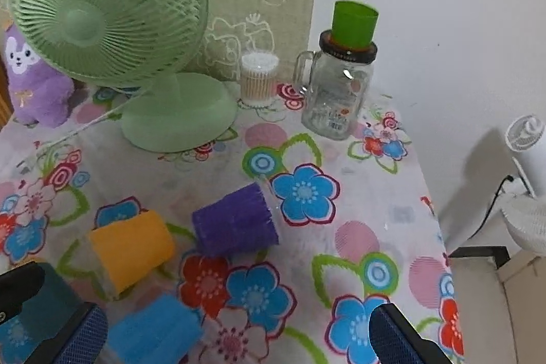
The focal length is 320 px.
Query: A card covers exactly one half of the image, right or left. Which half must it be if the light blue cup at (156, 340) is showing?
Result: Right.
Query: Of the right or left border of the picture, which does the light blue cup at (156, 340) sit away from?
Result: Right.
